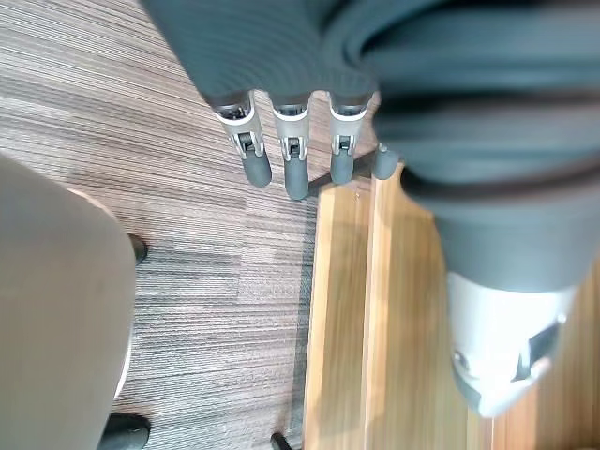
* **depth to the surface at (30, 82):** 17.8 inches
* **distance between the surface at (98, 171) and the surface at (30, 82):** 6.5 inches
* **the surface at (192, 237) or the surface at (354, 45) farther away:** the surface at (192, 237)
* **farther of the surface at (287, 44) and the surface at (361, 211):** the surface at (361, 211)
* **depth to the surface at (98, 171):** 19.3 inches
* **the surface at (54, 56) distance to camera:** 18.4 inches
